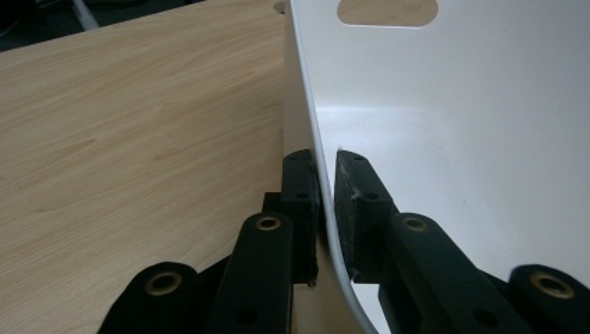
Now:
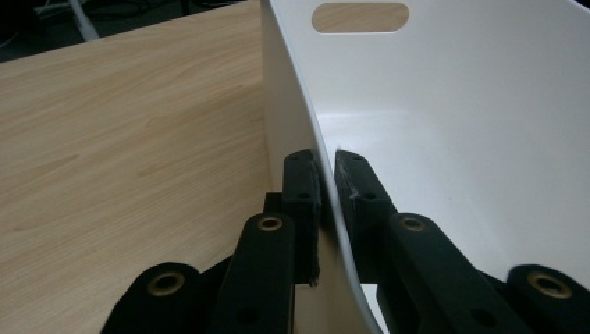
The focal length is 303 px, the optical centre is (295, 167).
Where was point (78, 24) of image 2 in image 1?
[77, 13]
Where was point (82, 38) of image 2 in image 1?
[82, 27]
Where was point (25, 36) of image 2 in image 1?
[24, 25]
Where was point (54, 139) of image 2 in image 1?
[71, 124]
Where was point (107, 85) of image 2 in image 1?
[119, 71]
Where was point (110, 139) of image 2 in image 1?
[125, 124]
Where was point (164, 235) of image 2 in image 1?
[184, 217]
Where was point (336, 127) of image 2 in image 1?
[347, 113]
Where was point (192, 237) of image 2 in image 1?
[211, 218]
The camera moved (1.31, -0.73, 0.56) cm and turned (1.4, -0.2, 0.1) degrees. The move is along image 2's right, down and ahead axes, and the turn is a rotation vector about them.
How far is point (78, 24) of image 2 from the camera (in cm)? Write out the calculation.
In image 1: (77, 13)
Lens distortion: small
Without the rotation = (77, 13) rotated by (-1.4, 0.2, -0.1) degrees = (81, 23)
Disparity in x = 81 - 78 = 3 px, too small to triangulate
Estimated depth: about 150.1 cm
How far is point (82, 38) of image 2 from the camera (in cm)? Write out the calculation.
In image 1: (82, 27)
Lens distortion: small
Without the rotation = (82, 27) rotated by (-1.4, 0.2, -0.1) degrees = (86, 37)
Disparity in x = 86 - 82 = 4 px, too small to triangulate
Estimated depth: about 148.9 cm
